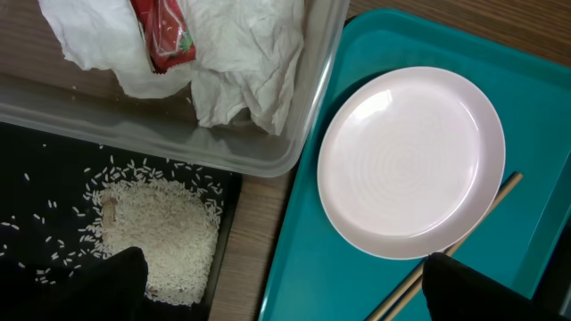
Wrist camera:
Find out if the spot at (x=545, y=206) is farther than 0.6 m from the camera
Format: JSON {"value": false}
Find out if the spot at (x=547, y=67) is farther than 0.1 m from the camera
Format: JSON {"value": true}
Find out if the spot at (x=339, y=193) is farther than 0.2 m from the camera
Format: JSON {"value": true}
Find out if the spot at (x=280, y=109) is farther than 0.15 m from the camera
Format: JSON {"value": true}
Find out if the spot at (x=94, y=146) is farther than 0.4 m from the camera
Format: JSON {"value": false}
Find out if the spot at (x=395, y=267) is farther than 0.2 m from the camera
Format: JSON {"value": true}
